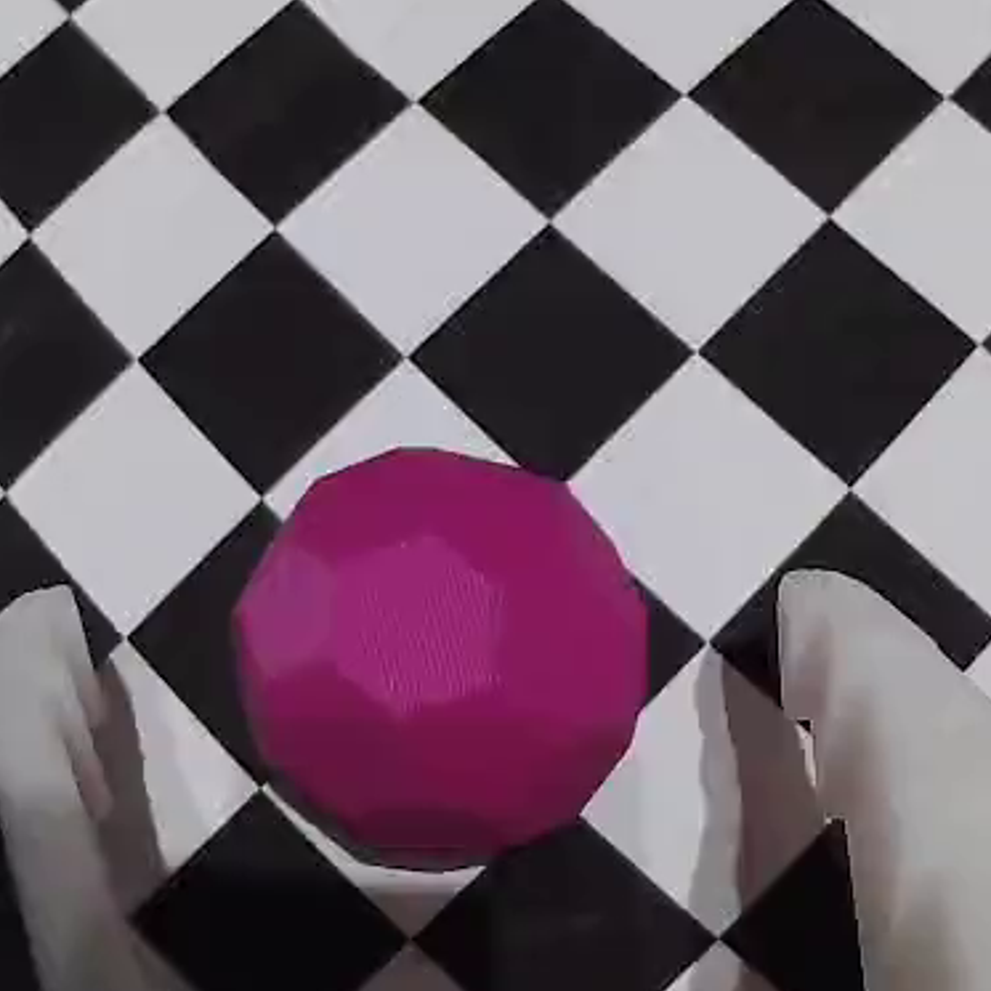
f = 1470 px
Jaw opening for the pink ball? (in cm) 3.2 cm
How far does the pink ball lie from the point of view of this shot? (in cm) 10.3 cm
